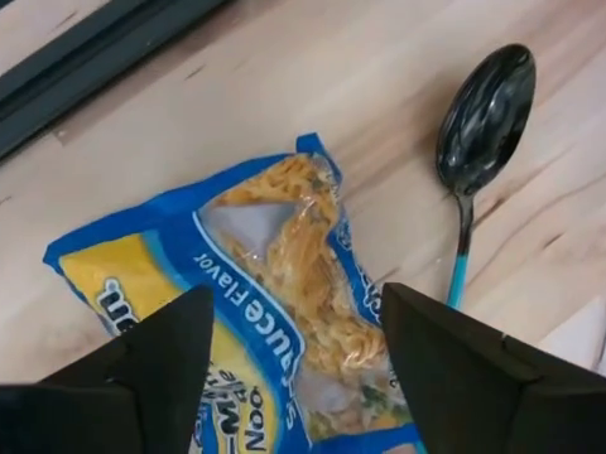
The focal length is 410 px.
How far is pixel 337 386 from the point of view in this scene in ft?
0.488

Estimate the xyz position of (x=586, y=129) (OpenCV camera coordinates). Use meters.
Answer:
(0.139, -0.048, 0.214)

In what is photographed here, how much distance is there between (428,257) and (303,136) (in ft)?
0.274

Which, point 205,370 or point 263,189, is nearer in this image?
point 205,370

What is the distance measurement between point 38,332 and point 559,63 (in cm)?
26.5

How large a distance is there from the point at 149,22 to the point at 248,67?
4.1 centimetres

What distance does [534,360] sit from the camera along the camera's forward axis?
6.9cm

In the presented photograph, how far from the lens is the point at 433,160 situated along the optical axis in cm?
19.4

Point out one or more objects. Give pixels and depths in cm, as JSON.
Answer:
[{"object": "packet", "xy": [277, 284], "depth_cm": 13.5}]

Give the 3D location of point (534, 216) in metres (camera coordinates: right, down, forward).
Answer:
(0.114, -0.005, 0.213)

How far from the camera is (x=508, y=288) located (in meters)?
0.215

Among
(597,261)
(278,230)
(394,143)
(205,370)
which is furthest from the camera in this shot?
(597,261)

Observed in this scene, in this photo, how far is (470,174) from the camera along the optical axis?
0.627ft

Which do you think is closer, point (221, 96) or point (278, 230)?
point (278, 230)

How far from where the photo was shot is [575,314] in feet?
0.748

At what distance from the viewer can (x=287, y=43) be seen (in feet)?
0.558

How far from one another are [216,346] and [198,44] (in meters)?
0.117

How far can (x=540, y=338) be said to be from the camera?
0.738ft
